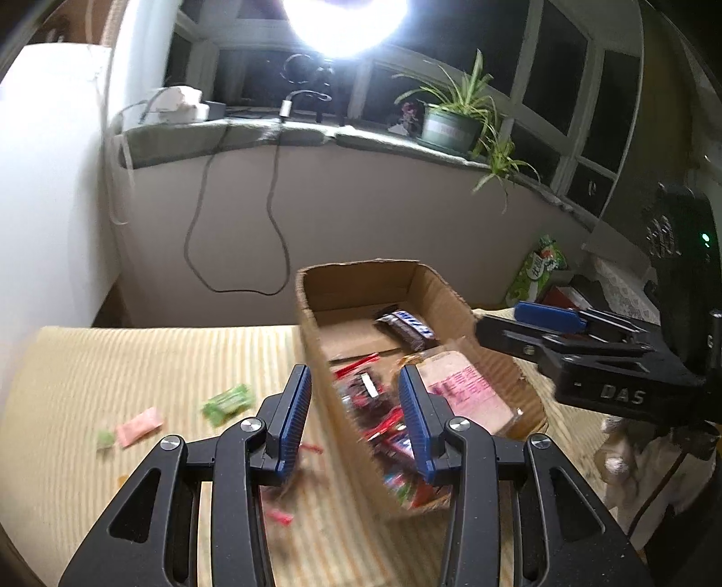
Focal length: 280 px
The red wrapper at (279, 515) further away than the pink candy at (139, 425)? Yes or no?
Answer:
no
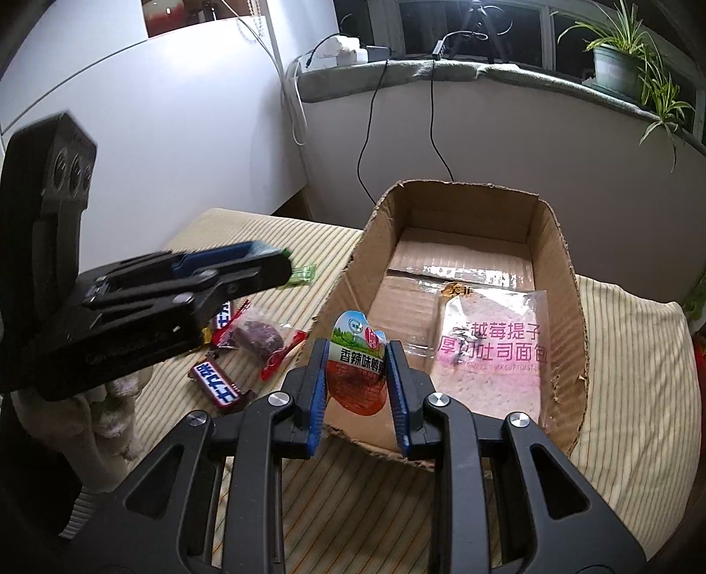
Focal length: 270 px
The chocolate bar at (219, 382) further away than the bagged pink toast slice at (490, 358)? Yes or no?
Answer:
yes
